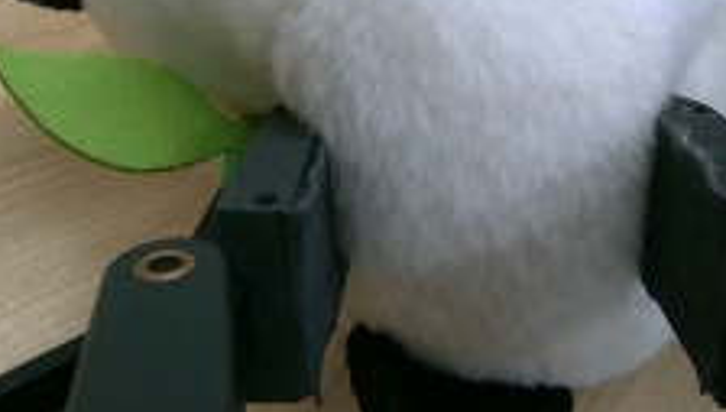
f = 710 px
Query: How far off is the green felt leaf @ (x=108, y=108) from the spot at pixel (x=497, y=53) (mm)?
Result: 56
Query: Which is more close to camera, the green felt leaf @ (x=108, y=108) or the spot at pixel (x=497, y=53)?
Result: spot at pixel (x=497, y=53)
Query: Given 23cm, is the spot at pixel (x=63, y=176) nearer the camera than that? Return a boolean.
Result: true
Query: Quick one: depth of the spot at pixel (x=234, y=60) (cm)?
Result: 9
